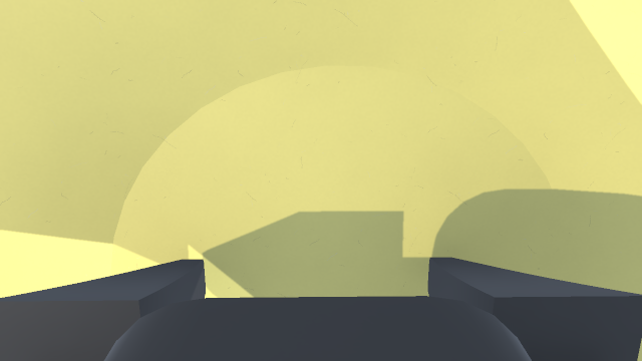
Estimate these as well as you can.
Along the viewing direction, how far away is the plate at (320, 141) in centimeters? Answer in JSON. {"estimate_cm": 13}
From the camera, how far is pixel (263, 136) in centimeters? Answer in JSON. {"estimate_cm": 13}
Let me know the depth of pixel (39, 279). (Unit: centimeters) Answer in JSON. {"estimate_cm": 14}
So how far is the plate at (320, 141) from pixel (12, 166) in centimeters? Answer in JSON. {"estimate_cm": 7}
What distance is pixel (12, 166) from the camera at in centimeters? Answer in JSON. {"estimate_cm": 13}
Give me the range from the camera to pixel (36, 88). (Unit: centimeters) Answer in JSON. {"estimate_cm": 12}
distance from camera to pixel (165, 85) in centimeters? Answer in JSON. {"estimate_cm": 13}
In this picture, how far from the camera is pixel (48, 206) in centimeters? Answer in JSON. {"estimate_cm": 13}
